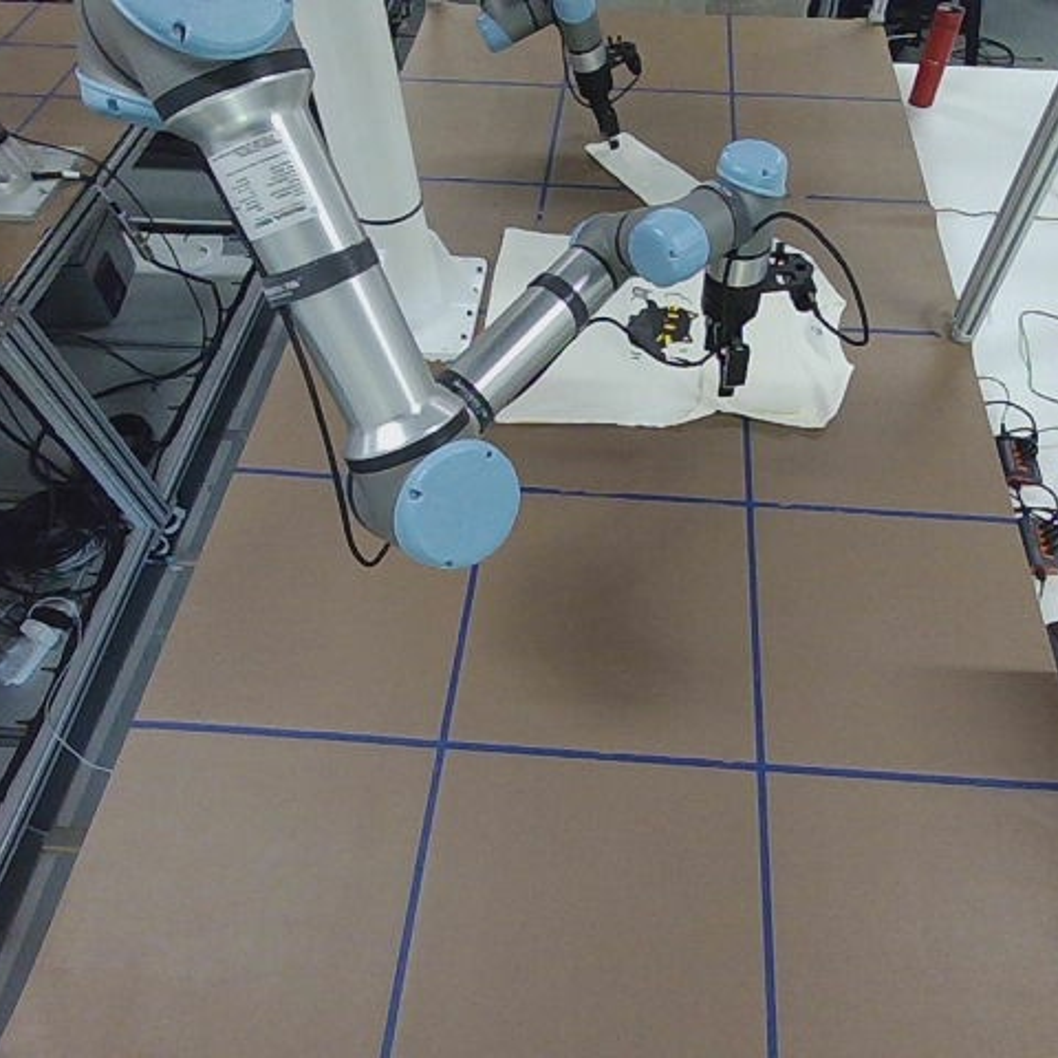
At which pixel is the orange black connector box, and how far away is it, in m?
(1021, 461), 1.377 m
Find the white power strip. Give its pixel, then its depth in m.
(20, 664), 1.843 m
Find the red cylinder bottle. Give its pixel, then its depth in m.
(944, 31), 1.944 m
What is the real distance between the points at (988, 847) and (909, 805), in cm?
9.5
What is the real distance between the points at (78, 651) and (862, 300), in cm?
185.7
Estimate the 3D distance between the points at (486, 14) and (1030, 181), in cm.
108.7
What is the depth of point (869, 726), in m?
1.04
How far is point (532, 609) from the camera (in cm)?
113.2
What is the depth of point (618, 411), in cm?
133.4
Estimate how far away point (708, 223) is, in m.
0.84
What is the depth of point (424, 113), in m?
1.86
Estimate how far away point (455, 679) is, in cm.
107.0
